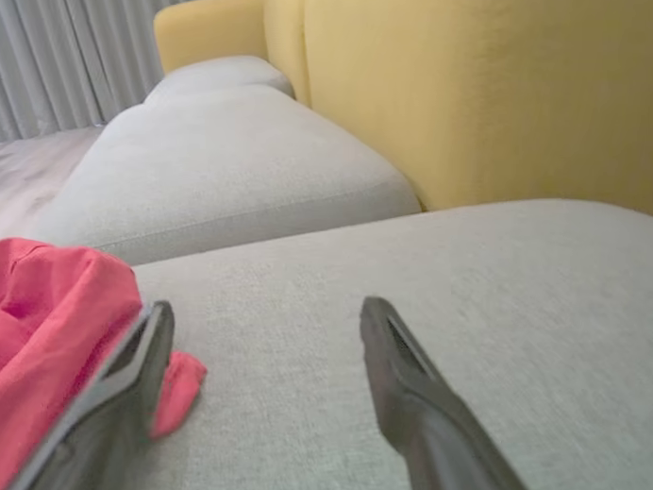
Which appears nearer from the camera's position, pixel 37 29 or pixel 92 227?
pixel 92 227

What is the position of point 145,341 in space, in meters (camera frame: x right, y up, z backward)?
(-0.036, -0.019, -0.087)

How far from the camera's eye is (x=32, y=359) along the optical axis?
0.18m

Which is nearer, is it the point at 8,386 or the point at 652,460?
the point at 8,386

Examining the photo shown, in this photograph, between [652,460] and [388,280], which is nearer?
[652,460]

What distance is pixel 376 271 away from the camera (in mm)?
345

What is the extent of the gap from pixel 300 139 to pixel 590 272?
0.55m

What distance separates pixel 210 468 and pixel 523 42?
51.7 centimetres

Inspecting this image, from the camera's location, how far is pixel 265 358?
258mm

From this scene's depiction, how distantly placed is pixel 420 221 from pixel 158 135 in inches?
25.78

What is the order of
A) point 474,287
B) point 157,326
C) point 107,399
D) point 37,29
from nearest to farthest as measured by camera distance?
point 107,399 → point 157,326 → point 474,287 → point 37,29

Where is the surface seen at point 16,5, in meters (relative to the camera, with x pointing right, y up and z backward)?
(-2.101, 1.646, -2.966)

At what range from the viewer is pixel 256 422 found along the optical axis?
21.7 cm

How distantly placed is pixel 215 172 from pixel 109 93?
3.19 m

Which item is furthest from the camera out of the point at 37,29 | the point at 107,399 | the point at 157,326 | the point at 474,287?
the point at 37,29

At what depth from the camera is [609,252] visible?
0.36 metres

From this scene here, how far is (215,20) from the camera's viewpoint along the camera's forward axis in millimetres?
2562

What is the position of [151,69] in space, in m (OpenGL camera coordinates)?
(-1.276, 1.284, -3.326)

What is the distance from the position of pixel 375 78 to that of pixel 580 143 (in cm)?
37.9

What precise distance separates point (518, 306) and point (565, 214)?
0.18 metres

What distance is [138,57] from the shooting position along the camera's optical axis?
3278 mm

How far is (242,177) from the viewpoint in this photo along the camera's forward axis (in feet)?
2.14

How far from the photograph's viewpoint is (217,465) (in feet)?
0.64
